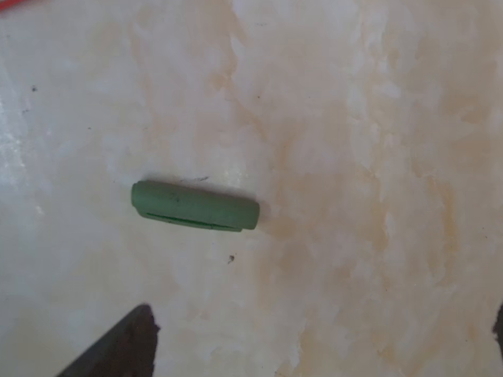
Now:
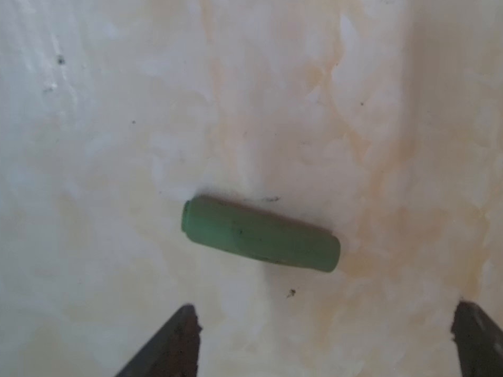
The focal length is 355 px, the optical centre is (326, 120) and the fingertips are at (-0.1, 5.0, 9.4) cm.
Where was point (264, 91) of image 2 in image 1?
[184, 95]
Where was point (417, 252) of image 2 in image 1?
[328, 211]
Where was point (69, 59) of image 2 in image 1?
[40, 87]
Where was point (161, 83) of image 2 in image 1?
[107, 97]
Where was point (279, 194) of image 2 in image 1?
[207, 174]
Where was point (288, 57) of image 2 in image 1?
[197, 69]
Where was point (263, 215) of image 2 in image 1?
[197, 192]
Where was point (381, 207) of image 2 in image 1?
[290, 176]
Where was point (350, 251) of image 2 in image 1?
[272, 215]
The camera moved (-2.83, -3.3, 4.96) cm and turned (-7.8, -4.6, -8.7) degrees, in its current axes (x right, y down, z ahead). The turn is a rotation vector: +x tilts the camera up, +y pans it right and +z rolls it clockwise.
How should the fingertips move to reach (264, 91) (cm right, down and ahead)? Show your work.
Same point in image 1: (184, 95)
Lens distortion: small
With the camera's turn undone = (184, 95) rotated by (7.8, 4.6, 8.7) degrees = (222, 28)
Disparity in y = 28 − 91 = -63 px
Pixels from centre = 28 − 120 = -92 px
Depth = (focal length × move down − pixels from centre × move ahead) ÷ disparity = (355 × (-3.3) − (-92) × 4.96) ÷ (-63) = (-1171.5 − (-456.32)) ÷ (-63) = -715.18 ÷ (-63) = 11.4 cm
Right of the camera = (x − centre x) × depth ÷ focal length = (264 − 326) × 11.4 ÷ 355 = -2.0 cm
Down from the camera = (y − centre y) × depth ÷ focal length = (91 − 120) × 11.4 ÷ 355 = -0.9 cm
From the fingertips = (right, down, depth) − fingertips = (-2.0, -0.9, 11.4) − (-0.1, 5.0, 9.4) = (-1.9, -5.9, 2.0) cm
Between the fingers? no
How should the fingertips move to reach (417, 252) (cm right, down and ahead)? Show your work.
Same point in image 1: (328, 211)
Lens distortion: small
With the camera's turn undone = (328, 211) rotated by (7.8, 4.6, 8.7) degrees = (346, 163)
Disparity in y = 163 − 252 = -89 px
Pixels from centre = 163 − 120 = 43 px
Depth = (focal length × move down − pixels from centre × move ahead) ÷ disparity = (355 × (-3.3) − 43 × 4.96) ÷ (-89) = (-1171.5 − 213.28) ÷ (-89) = -1384.78 ÷ (-89) = 15.6 cm
Right of the camera ≈ 4.0 cm
Down from the camera ≈ 5.4 cm
From the fingertips = (right, down, depth) − fingertips = (4.0, 5.4, 15.6) − (-0.1, 5.0, 9.4) = (4.1, 0.4, 6.2) cm
Between the fingers? no
